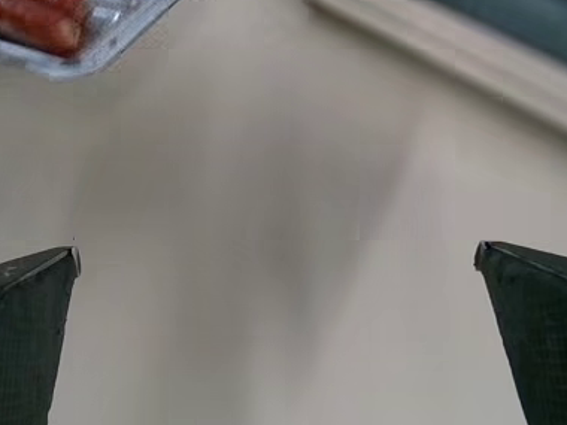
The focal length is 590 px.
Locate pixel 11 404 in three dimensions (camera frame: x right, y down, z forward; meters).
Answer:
(-0.034, 0.024, 0.071)

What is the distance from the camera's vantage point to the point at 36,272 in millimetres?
82

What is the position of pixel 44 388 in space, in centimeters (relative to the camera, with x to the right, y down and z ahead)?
(-3.5, 2.5, 8.3)

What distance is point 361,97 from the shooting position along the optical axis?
1.082ft

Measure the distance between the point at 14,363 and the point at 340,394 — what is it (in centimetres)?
16.0

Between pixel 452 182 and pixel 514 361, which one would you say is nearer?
pixel 514 361

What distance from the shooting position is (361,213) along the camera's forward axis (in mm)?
273

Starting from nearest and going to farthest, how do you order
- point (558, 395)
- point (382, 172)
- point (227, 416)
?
point (558, 395), point (227, 416), point (382, 172)

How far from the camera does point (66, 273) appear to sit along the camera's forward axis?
0.096 metres

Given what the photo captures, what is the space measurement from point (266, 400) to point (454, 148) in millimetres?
163

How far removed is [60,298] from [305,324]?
0.152m

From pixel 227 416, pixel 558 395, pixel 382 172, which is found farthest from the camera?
pixel 382 172

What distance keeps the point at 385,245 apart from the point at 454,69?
111 mm

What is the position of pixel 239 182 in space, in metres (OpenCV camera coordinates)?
(-0.021, -0.014, 0.285)

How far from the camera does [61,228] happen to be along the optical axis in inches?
10.24

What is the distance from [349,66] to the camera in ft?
1.141

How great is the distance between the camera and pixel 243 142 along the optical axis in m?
0.304

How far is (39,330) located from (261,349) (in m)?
0.154

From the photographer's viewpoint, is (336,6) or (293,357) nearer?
(293,357)

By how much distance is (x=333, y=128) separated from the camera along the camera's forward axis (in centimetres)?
31.3

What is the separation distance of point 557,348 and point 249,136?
0.791ft

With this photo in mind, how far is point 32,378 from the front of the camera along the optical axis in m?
0.078

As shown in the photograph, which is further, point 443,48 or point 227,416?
point 443,48
